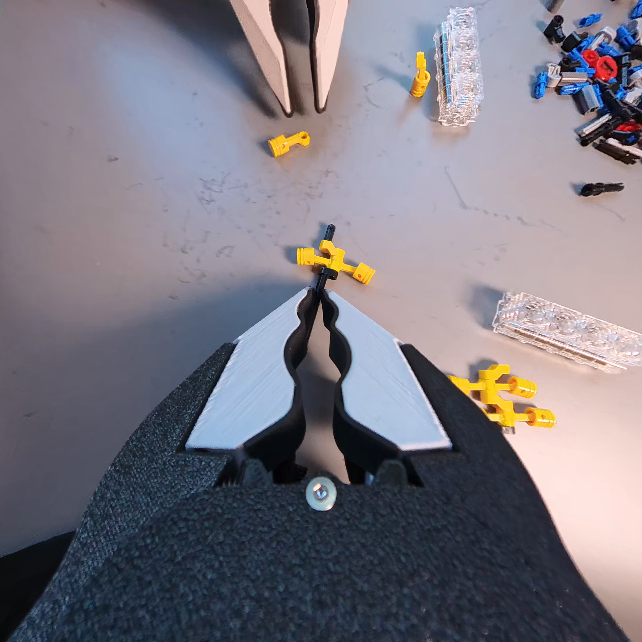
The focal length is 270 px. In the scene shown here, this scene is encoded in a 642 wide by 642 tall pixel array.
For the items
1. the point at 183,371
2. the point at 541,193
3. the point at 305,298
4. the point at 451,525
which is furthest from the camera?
the point at 541,193

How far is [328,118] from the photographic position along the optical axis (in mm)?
176

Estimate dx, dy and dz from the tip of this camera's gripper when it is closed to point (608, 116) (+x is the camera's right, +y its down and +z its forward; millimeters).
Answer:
(185, -117, 21)

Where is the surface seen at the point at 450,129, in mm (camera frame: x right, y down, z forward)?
(85, -125, 176)

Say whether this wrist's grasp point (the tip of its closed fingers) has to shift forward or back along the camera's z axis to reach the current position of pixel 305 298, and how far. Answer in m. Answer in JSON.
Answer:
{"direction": "back", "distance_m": 0.027}

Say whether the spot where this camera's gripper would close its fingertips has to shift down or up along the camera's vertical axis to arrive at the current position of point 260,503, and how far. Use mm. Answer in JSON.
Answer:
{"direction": "down", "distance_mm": 48}

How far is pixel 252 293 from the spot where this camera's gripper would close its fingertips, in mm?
40

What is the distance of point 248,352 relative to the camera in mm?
93

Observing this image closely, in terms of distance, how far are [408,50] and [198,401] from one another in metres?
0.25

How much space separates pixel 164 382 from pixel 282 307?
0.09m

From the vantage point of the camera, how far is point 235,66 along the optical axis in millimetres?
181

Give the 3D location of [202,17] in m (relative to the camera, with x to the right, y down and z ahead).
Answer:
(-0.082, -0.211, 0.187)

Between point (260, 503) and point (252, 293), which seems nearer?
point (260, 503)

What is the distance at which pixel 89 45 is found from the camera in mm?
182

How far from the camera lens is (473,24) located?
0.541ft

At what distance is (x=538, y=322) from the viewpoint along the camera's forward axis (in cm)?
13.8

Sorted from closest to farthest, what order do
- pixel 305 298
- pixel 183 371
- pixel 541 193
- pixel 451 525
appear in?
pixel 451 525, pixel 305 298, pixel 183 371, pixel 541 193

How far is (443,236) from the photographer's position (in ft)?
0.54

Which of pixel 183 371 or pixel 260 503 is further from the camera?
pixel 183 371

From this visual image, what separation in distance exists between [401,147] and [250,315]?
14.4cm

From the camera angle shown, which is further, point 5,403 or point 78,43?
point 78,43

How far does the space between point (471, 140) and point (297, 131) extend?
0.372 feet

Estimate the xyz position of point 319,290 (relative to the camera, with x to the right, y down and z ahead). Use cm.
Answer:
(-0.1, -1.7, 15.2)

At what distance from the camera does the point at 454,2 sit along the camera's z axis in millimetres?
193

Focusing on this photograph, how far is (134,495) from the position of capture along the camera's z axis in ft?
0.18

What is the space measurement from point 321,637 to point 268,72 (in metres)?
0.21

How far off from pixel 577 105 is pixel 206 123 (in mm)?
246
